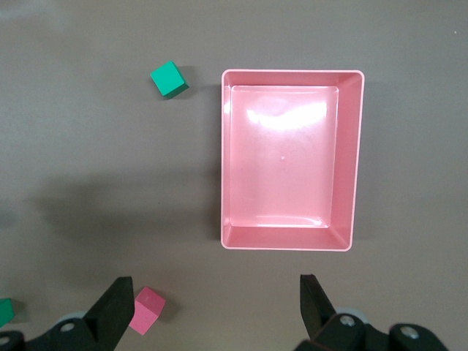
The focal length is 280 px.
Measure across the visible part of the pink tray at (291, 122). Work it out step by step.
Actual size ≈ 32.1 cm
Opposite edges: (290, 249), (293, 70)
Size in the image = sqrt((293 - 290)^2 + (249 - 70)^2) = 179 px
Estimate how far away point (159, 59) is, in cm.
57.5
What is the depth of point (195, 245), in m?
0.634
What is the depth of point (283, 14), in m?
0.552
